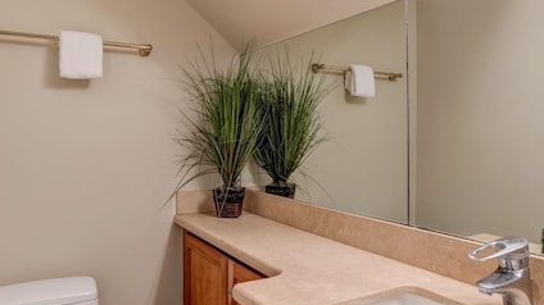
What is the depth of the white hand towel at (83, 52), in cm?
172.9
